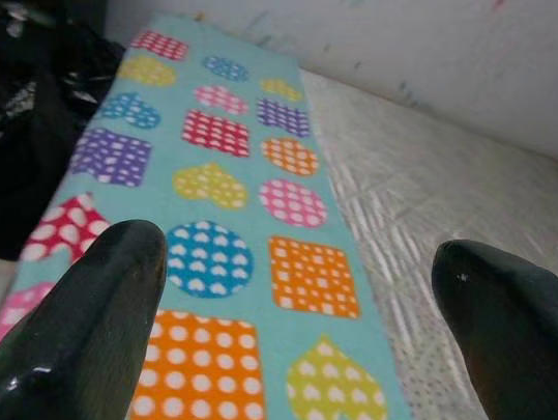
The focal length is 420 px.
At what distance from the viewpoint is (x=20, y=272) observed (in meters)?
0.427

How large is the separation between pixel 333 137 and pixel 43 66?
64.5 centimetres

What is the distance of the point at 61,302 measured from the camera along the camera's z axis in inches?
2.52

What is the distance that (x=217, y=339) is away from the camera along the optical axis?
467 millimetres

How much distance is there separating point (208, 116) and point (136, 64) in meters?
0.203

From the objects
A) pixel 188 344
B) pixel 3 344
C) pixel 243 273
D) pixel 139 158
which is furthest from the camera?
pixel 139 158

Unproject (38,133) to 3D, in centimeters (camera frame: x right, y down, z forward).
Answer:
(-43.7, -13.9, 76.5)

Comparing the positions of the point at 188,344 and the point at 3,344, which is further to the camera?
the point at 188,344

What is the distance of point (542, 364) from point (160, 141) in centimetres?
71.2

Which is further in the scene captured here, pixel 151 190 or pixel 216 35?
pixel 216 35

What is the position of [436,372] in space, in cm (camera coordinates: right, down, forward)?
(21.1, 21.8, 55.8)

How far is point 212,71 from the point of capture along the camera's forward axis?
40.15 inches

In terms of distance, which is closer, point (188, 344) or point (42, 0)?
point (188, 344)

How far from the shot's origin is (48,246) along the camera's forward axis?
1.519ft

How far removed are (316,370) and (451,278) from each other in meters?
0.427

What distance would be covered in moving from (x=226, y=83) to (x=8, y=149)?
18.66 inches

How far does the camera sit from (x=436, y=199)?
97.5cm

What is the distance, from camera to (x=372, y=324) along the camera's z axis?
1.899ft

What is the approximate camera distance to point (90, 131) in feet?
2.204

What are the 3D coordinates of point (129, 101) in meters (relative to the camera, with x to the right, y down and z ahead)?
(-0.275, -0.200, 0.779)

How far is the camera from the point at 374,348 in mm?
544

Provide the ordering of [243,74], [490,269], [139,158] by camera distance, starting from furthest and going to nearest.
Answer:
[243,74], [139,158], [490,269]

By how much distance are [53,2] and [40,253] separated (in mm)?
666
